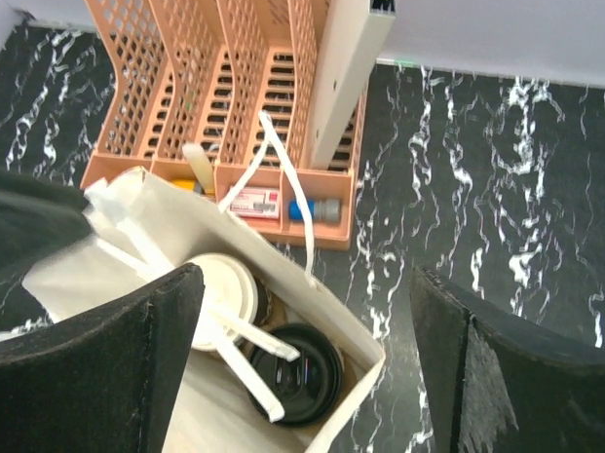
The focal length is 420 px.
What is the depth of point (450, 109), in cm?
60.8
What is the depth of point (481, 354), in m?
0.085
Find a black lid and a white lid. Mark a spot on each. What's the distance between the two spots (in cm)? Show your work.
Black lid: pixel (302, 380), depth: about 35.6 cm
White lid: pixel (228, 277), depth: about 38.9 cm
Gap across the image: about 10.9 cm
Depth gap = 38.9 - 35.6 = 3.3 cm
Total distance = sqrt(gap across the image^2 + depth gap^2) = sqrt(10.9^2 + 3.3^2) = 11.4 cm
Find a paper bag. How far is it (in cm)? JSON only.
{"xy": [79, 278], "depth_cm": 29.8}
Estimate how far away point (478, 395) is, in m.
0.087
